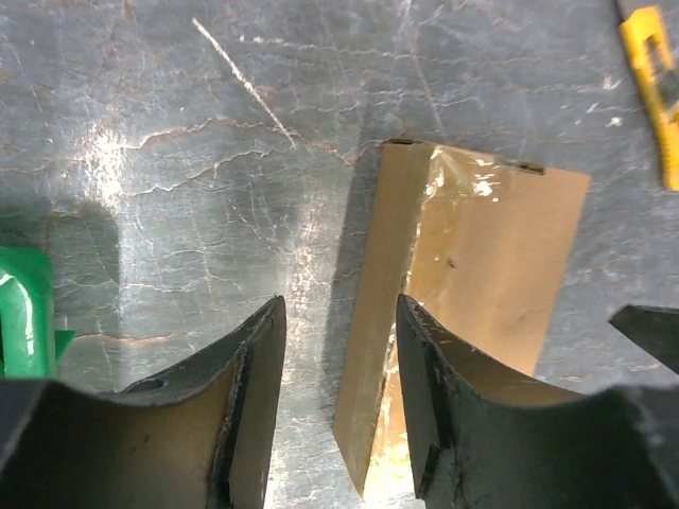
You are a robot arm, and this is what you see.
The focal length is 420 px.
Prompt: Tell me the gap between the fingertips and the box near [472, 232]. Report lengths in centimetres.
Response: Approx. 8.0 centimetres.

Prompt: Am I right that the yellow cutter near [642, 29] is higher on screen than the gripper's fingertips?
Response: Yes.

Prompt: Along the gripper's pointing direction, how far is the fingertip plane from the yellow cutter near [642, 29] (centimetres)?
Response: Approx. 17.7 centimetres.

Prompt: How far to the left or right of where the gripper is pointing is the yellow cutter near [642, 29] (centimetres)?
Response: Right 17.8 centimetres.

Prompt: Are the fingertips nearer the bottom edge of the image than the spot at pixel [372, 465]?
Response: No.

